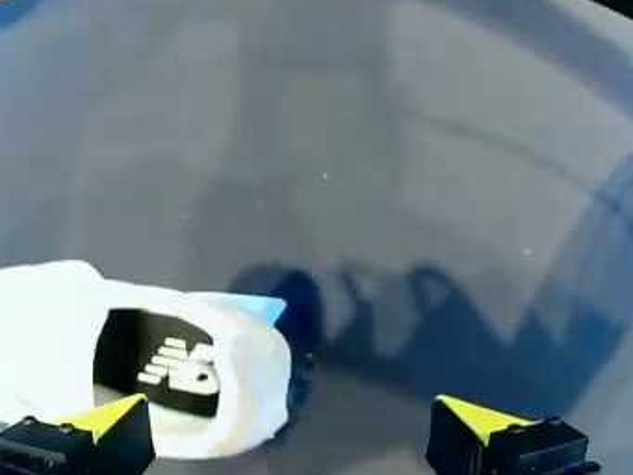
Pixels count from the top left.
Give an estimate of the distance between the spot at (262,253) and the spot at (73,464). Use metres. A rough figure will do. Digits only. 0.21
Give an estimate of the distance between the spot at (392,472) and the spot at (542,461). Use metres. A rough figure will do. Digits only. 0.21
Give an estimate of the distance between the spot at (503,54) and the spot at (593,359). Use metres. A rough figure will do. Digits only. 0.28
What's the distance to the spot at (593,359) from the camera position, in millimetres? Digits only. 252
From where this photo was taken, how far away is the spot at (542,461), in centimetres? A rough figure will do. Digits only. 6
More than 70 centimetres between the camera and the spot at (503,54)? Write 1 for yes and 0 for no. 0
